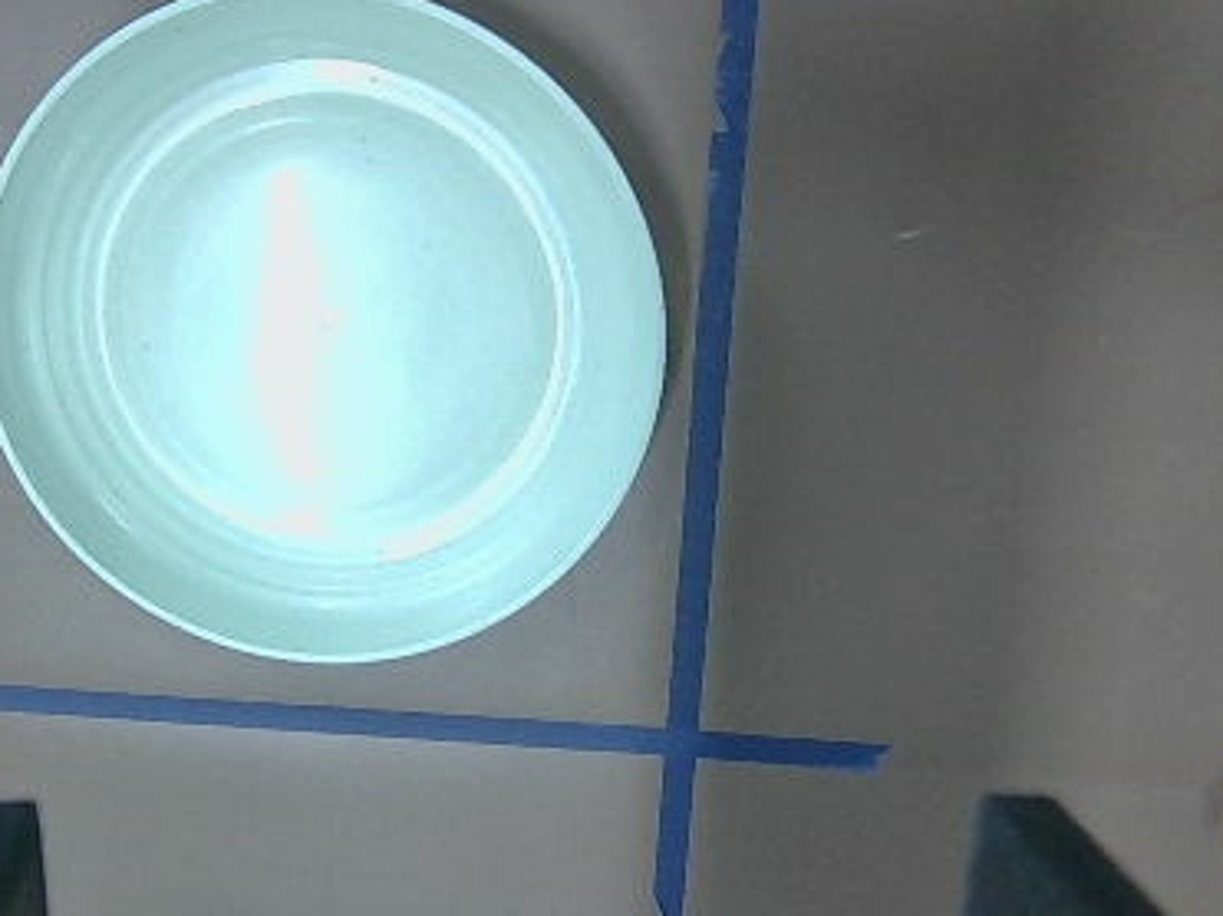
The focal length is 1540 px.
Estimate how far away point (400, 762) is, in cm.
50.0
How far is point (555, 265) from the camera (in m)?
0.430
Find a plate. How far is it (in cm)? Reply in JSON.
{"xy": [318, 317], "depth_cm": 44.8}
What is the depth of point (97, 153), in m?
0.432
